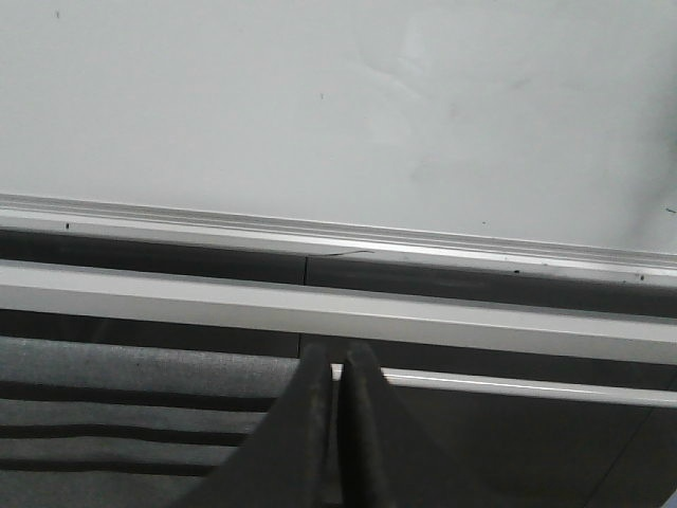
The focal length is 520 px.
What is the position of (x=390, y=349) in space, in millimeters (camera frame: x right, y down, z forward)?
(31, 70, 312)

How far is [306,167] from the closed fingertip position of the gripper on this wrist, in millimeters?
132

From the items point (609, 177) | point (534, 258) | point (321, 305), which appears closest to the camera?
point (609, 177)

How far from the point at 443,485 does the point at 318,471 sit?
1.6 centimetres

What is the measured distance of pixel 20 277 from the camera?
274 mm

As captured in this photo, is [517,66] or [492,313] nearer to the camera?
[517,66]

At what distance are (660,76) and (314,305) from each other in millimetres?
189

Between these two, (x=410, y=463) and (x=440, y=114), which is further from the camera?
(x=440, y=114)

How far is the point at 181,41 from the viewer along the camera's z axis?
201mm

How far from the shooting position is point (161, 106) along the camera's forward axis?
217 millimetres

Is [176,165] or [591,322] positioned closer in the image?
[176,165]

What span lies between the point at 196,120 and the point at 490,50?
0.399ft

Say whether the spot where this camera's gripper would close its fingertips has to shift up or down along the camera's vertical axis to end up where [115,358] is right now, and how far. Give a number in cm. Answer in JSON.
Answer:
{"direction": "down", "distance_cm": 4.2}

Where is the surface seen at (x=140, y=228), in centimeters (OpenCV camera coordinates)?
(-9.5, -0.2, 25.1)

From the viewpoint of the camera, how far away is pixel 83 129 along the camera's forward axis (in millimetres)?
223

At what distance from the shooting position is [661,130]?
0.717ft

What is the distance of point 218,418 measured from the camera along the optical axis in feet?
1.131

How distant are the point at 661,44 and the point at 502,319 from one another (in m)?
0.153

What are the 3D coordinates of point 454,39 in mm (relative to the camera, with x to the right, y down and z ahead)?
(44, -73, 198)

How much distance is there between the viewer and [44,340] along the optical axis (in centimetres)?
30.8

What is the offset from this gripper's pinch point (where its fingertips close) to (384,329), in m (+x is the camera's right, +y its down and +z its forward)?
(0.026, 0.021, 0.175)

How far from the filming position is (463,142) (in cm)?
22.4

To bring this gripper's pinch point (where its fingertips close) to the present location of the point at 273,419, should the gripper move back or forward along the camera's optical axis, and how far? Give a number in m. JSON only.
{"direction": "back", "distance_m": 0.036}

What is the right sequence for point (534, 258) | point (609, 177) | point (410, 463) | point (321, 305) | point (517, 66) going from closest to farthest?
point (410, 463)
point (517, 66)
point (609, 177)
point (534, 258)
point (321, 305)

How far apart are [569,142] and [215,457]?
310mm

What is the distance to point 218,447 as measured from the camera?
36.5 cm

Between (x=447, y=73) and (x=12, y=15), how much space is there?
166 mm
